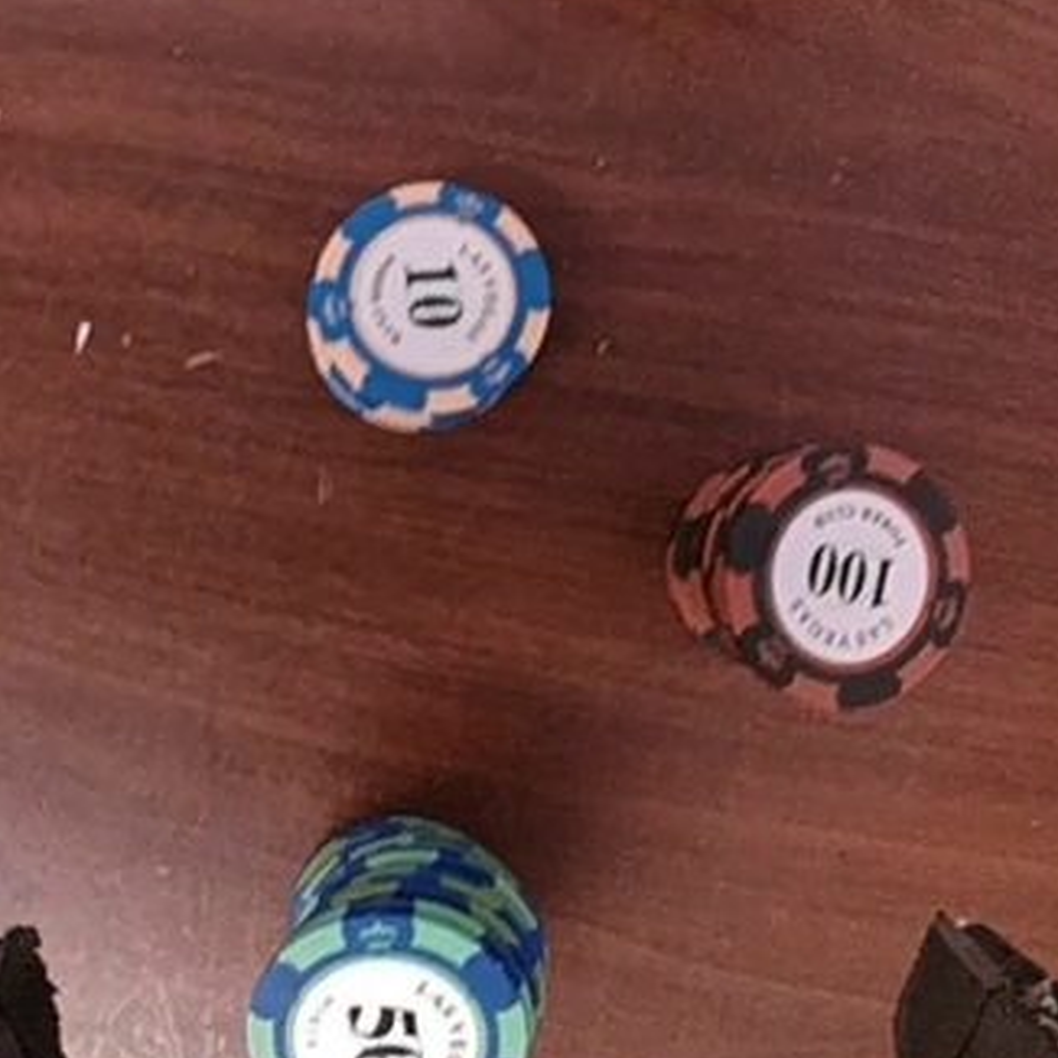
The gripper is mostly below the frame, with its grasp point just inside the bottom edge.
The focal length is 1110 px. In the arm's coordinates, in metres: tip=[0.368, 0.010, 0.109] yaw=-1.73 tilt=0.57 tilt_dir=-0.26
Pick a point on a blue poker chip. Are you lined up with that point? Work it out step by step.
Blue poker chip: at (434, 281)
Where the gripper would land: (460, 844)
Error right in the image ≈ -0.003 m
Error up in the image ≈ 0.092 m
Image right, in the arm's axes = (cos(yaw), sin(yaw)) = (cos(-1.73), sin(-1.73)) = (-0.159, -0.987)
Image up, in the arm's axes = (-sin(yaw), cos(yaw)) = (0.987, -0.159)
Move = error right · image right + error up · image up = -0.003 · (-0.159, -0.987) + 0.092 · (0.987, -0.159) = (0.091, -0.012) m
New position = tip + move = (0.368, 0.010) + (0.091, -0.012) = (0.459, -0.002) m
Distance to move = √(0.091² + (-0.012)²) = 0.092 m
Lined up (within 0.02 m)? 0.092 ≥ 0.02, so no
